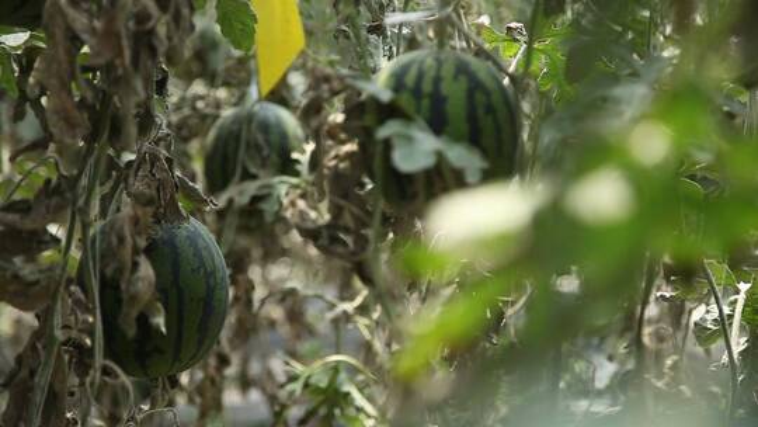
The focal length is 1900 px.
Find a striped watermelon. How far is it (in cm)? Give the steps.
Location: (178, 299)
Edges: (136, 375), (205, 228)
Span in pixels = √((205 − 136)² + (375 − 228)²) = 162 px
Physical span ≈ 22.0 cm
Depth = focal length × physical span / span in pixels = 1900 × 22.0 / 162 = 258.0 cm
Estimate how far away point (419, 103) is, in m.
2.065
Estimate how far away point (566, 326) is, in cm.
120.5
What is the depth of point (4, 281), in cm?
238.2
